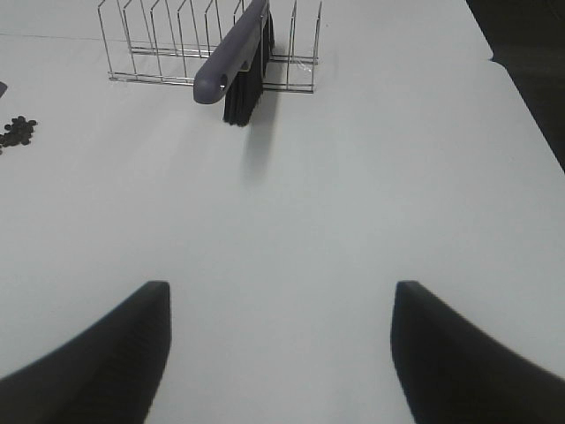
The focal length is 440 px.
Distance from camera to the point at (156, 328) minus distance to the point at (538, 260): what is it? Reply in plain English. Just about -34.0 centimetres.
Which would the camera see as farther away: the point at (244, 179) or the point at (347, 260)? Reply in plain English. The point at (244, 179) is more distant.
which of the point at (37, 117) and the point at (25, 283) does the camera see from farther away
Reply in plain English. The point at (37, 117) is the more distant one.
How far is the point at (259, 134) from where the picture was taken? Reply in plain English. It's 57.3 centimetres away.
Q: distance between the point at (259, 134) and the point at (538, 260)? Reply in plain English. Looks like 34.3 centimetres.
